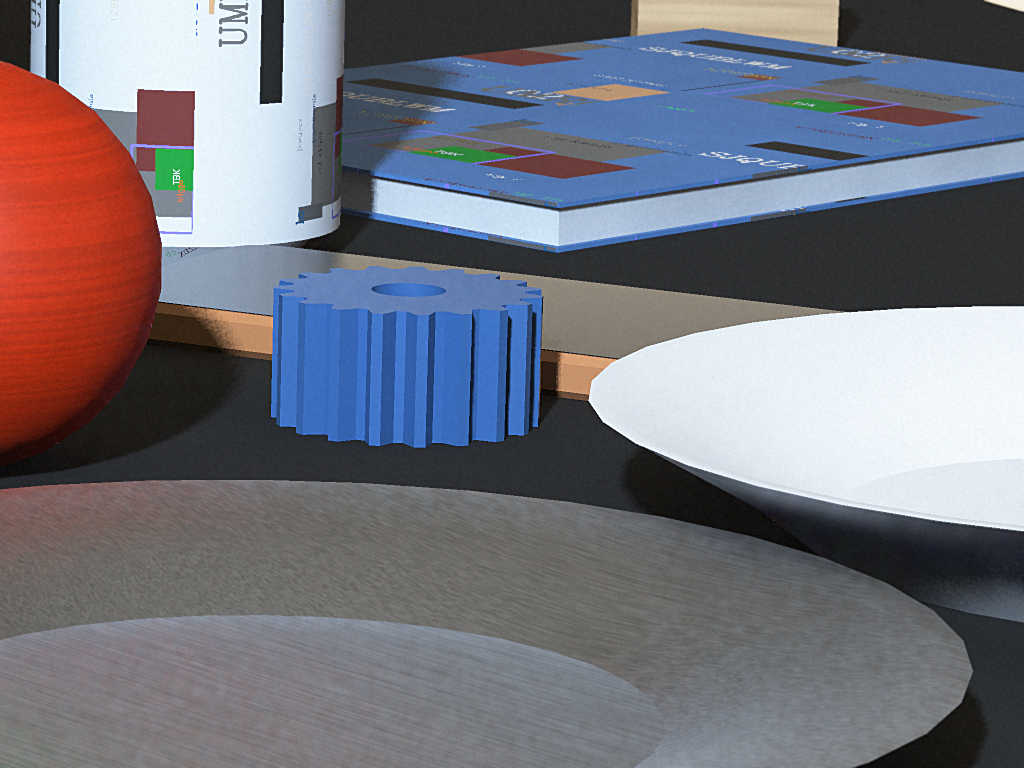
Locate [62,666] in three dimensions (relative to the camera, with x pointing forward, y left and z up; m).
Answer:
(0.641, 0.060, -0.038)

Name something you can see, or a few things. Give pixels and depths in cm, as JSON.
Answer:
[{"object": "gear", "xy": [406, 356], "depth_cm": 80.1}]

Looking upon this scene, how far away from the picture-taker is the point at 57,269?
2.436ft

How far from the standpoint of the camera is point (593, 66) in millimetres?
1199

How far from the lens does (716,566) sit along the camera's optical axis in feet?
2.199

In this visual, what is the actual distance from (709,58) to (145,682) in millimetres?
607

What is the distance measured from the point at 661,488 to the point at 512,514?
8.6cm

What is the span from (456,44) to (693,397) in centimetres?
55.8

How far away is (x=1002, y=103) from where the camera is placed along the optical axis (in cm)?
115.5

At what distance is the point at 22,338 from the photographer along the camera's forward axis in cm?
74.2

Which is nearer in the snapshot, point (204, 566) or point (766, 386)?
point (204, 566)

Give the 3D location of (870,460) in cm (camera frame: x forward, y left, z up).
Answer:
(77.5, -5.8, -1.2)

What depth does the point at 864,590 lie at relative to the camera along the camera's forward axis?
0.653 meters

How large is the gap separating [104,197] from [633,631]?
0.141m

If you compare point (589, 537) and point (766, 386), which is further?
point (766, 386)

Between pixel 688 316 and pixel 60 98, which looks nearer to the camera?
pixel 60 98

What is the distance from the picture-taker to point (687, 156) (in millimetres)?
1057

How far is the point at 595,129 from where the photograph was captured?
1093mm
